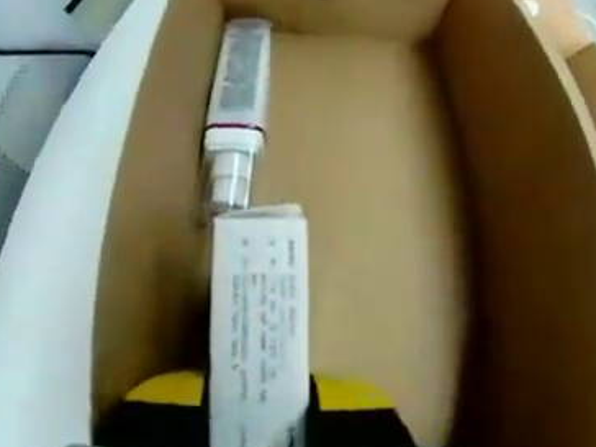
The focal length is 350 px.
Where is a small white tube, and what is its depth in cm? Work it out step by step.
Location: (234, 126)
Opposite edges: (209, 112), (266, 118)
Size in the image = √((266 − 209)² + (118 − 112)²) = 57 px
Real size ≈ 2.7 cm
Distance from the camera = focal length × real size / size in the image = 350 × 2.7 / 57 = 16.6 cm
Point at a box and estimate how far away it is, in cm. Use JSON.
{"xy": [434, 146], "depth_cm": 17.7}
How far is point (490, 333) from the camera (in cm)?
13.3
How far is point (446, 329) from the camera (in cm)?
14.3
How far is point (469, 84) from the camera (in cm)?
16.1
